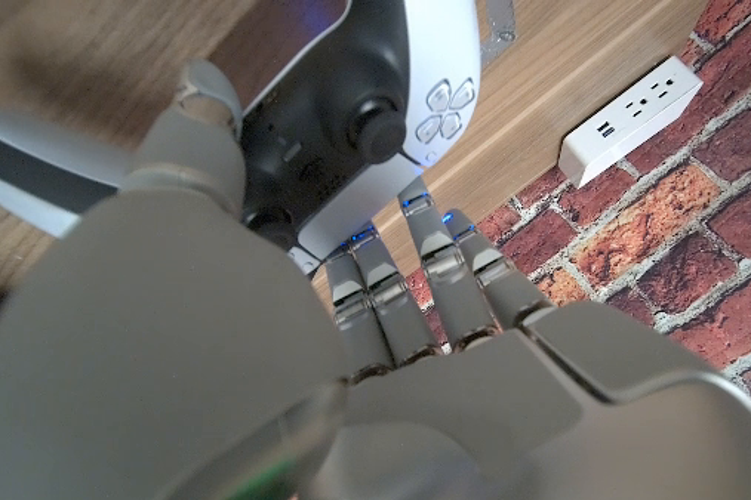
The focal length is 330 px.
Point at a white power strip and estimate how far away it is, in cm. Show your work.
Location: (646, 108)
Edges: (612, 100), (642, 140)
Span in the image = √((642 - 612)² + (140 - 100)²) = 50 px
Physical span ≈ 5.8 cm
Depth = focal length × physical span / span in the image = 330 × 5.8 / 50 = 38.3 cm
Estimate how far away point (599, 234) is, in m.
0.44
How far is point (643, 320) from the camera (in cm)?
40.8
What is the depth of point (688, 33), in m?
0.35
